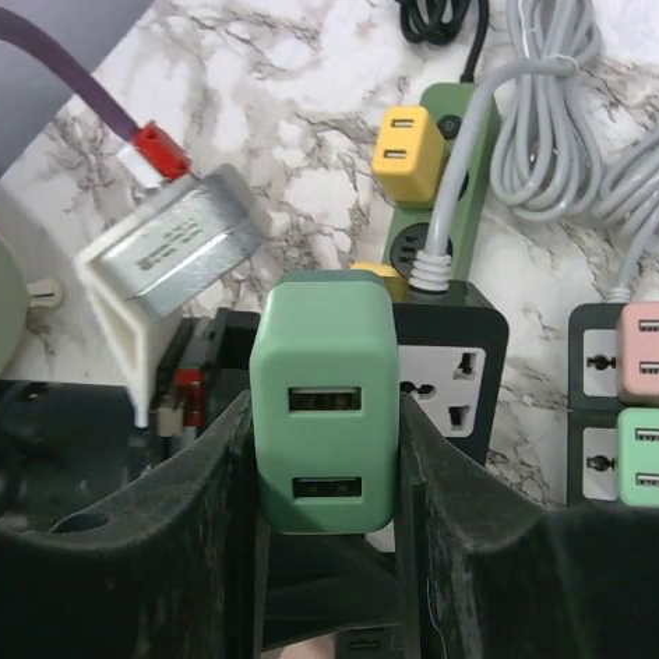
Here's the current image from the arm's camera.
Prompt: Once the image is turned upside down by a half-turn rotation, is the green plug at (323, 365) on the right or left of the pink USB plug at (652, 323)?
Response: right

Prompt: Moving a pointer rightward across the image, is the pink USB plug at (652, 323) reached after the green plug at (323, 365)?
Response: yes

